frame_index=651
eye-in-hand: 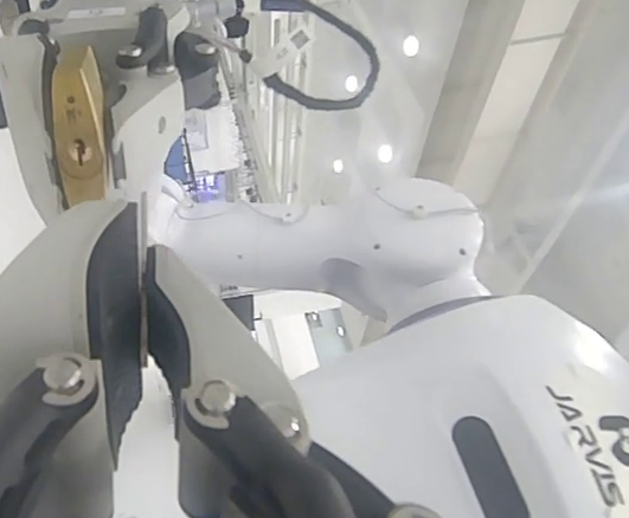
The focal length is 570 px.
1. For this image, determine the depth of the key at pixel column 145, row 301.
approximately 4.5in
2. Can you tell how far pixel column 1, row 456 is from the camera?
approximately 2.8in
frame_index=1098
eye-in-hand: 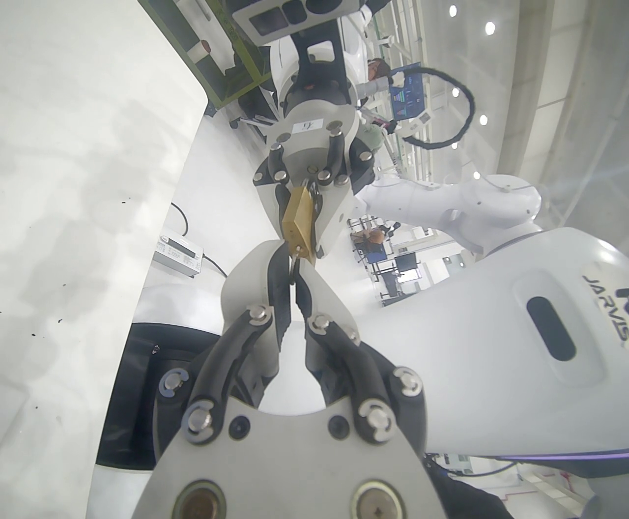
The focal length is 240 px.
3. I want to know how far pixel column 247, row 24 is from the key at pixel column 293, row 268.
approximately 5.0in
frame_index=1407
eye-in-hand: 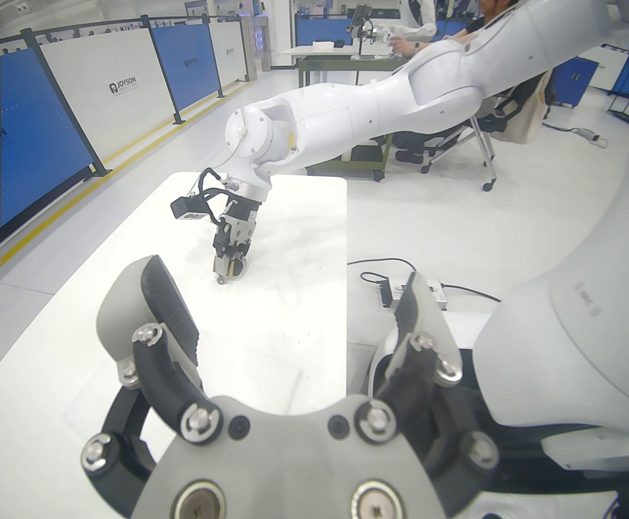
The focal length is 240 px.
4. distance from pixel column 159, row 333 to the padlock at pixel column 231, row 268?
approximately 14.3in
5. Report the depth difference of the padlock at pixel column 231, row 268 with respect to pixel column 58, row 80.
approximately -44.1in
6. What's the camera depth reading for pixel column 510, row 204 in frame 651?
approximately 243.1in
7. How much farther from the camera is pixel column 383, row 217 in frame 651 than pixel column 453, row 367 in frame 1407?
18.7in
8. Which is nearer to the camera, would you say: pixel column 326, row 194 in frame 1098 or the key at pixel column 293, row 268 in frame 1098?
the key at pixel column 293, row 268 in frame 1098
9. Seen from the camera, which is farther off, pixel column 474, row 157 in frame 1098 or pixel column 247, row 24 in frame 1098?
pixel column 474, row 157 in frame 1098
